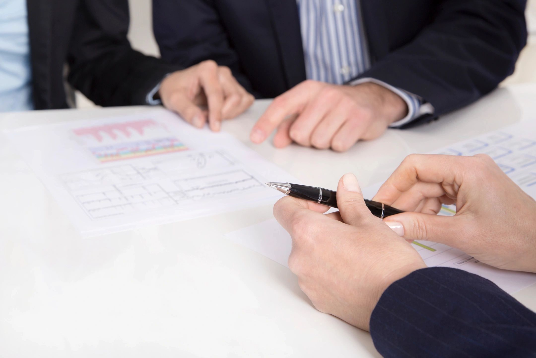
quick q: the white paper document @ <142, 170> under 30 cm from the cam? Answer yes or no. No
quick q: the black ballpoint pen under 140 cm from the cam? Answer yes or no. Yes
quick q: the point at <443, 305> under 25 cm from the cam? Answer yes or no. No
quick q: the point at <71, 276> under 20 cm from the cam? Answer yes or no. No
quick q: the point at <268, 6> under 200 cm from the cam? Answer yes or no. Yes
